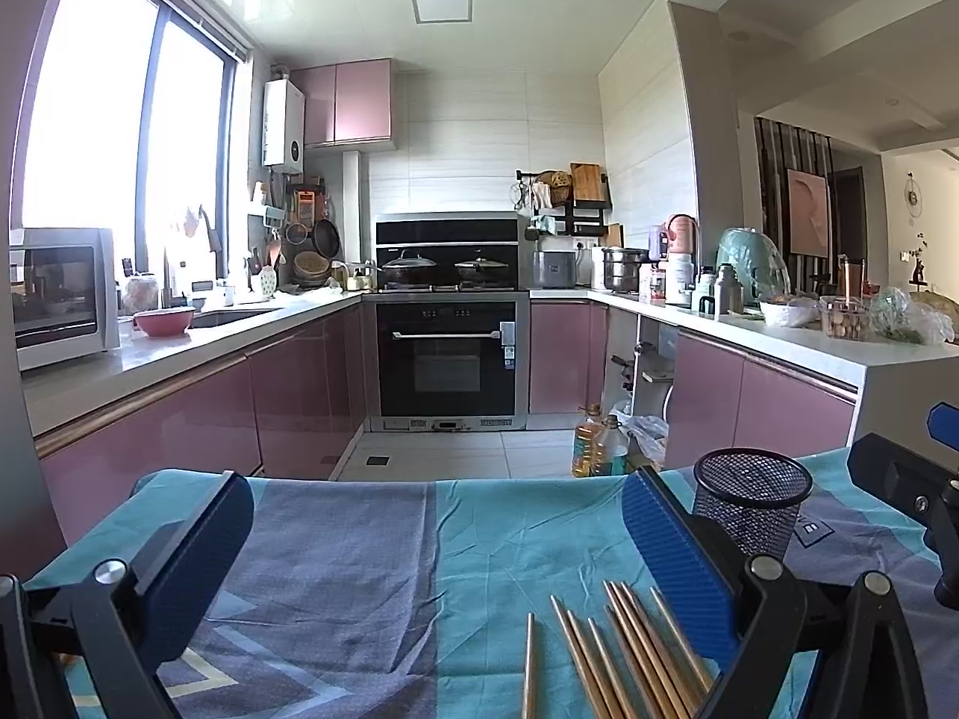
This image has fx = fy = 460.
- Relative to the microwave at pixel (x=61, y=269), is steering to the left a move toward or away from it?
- toward
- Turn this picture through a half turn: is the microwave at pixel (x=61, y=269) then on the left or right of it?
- right
